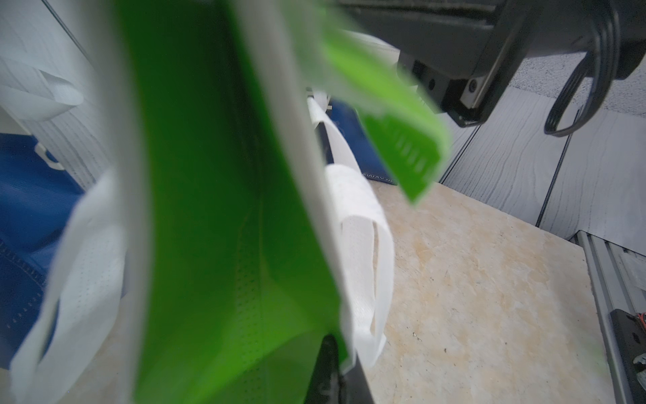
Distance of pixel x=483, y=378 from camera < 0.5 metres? yes
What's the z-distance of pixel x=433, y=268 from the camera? about 0.359 metres
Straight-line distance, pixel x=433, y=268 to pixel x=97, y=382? about 0.407 metres
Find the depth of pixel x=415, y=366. about 0.249 metres
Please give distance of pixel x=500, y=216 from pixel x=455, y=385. about 0.387 metres
